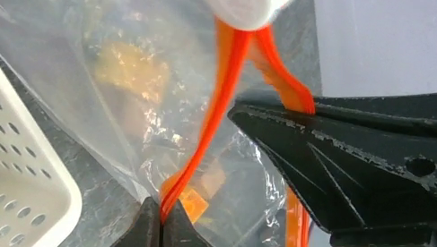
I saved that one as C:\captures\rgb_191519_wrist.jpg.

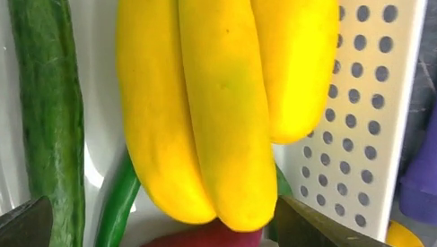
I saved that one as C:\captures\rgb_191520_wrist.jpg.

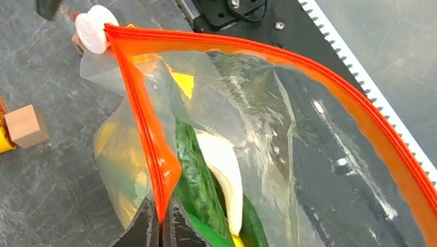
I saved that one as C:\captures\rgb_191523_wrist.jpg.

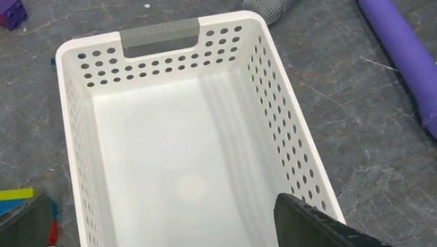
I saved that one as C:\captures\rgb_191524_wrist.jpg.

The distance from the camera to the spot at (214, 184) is 40.3 cm.
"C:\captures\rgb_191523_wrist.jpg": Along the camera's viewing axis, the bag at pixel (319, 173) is 38.8 cm out.
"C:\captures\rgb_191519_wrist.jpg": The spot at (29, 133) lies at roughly 17.2 cm from the camera.
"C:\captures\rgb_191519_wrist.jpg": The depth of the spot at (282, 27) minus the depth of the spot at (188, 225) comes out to 41.5 cm.
